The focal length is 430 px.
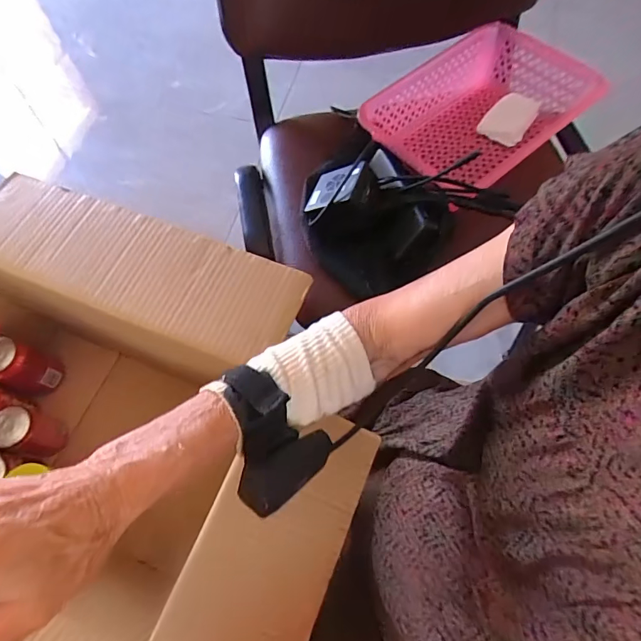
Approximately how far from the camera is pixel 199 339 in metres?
0.48

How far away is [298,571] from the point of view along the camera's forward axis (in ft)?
1.34

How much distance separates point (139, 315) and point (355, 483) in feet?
0.99

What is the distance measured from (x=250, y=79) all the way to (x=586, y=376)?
665mm

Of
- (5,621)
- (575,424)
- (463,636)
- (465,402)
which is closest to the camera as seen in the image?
(5,621)

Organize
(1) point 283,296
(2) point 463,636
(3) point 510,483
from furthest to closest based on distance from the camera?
(1) point 283,296, (2) point 463,636, (3) point 510,483

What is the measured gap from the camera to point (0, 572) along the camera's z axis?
0.643 ft

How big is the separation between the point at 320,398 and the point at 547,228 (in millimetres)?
187

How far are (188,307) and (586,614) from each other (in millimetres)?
431

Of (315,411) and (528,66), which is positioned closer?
(315,411)

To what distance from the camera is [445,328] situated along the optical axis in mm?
297

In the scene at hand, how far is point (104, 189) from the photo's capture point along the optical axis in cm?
129.8

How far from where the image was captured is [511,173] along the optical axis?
0.56m

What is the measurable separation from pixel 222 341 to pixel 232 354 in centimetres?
1.9

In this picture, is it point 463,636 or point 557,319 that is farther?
point 463,636

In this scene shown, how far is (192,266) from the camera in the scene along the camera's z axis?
0.51 m

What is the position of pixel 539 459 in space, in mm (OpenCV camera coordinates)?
(138, 87, 271)

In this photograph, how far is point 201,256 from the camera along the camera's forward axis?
1.683 ft

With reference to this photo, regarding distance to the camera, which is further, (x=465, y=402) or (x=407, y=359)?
(x=465, y=402)

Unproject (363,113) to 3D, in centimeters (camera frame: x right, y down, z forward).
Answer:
(6.3, -30.4, 63.6)

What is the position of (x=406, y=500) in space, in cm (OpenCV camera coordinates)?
(8.3, 17.3, 41.4)

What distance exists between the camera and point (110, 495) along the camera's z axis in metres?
0.24

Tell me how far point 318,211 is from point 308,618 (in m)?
0.45
